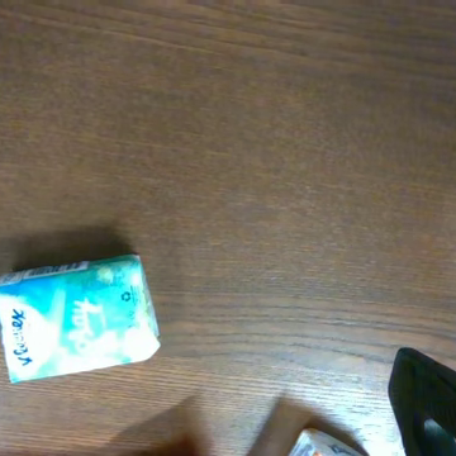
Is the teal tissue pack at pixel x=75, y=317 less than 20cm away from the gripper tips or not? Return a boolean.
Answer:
true
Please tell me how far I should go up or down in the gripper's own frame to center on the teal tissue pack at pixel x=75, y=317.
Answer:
down by 5.4cm
